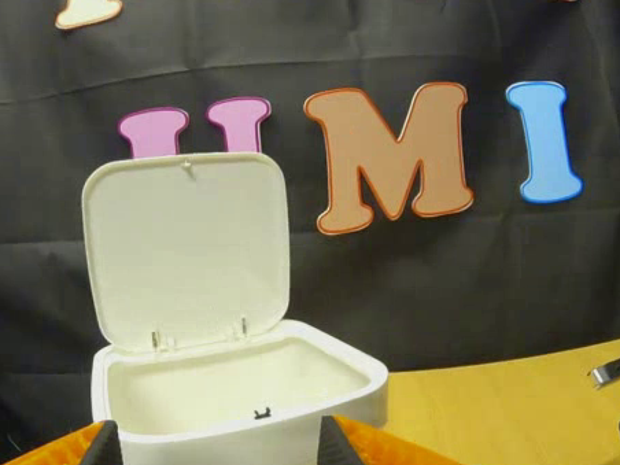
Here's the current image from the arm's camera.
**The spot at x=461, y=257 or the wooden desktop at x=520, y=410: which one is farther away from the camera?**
the spot at x=461, y=257

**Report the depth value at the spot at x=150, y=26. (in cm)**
74.7 centimetres

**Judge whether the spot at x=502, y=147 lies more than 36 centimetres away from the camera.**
yep

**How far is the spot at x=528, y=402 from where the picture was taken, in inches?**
23.6 inches

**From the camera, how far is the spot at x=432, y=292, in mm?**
843 millimetres

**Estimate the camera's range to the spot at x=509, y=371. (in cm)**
72.8 centimetres

